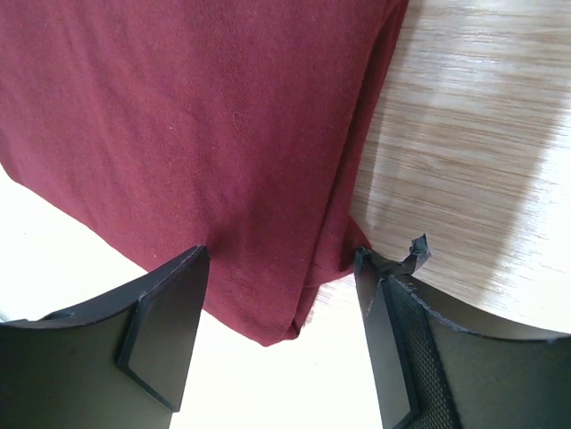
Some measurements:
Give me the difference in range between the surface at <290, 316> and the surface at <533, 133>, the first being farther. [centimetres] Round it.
by 5 cm
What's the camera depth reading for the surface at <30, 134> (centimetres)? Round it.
Close to 21 cm.
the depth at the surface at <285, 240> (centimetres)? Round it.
That's 14 cm.
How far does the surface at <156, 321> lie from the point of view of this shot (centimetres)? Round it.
Maybe 9 cm.
